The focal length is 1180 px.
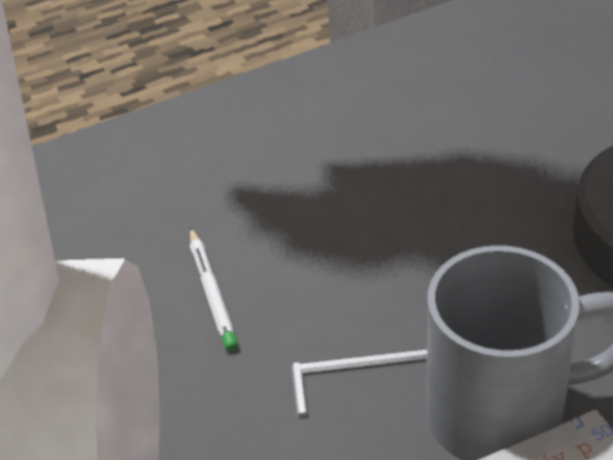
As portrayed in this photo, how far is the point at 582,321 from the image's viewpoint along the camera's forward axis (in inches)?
23.99

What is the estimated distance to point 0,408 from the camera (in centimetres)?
34.6

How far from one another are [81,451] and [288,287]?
0.991 ft

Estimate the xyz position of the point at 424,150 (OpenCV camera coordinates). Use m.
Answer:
(0.072, -0.049, 0.714)

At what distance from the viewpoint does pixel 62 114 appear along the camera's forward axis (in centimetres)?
182.3

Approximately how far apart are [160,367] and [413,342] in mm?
130

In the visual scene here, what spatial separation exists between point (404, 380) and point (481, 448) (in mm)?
63

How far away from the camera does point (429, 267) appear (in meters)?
0.643

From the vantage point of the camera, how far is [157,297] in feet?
2.096

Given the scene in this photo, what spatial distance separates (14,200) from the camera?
333 mm

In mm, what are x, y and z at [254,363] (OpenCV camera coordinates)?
(-26, 68, 602)

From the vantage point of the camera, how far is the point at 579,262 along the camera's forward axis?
2.098 feet

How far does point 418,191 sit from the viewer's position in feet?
2.257

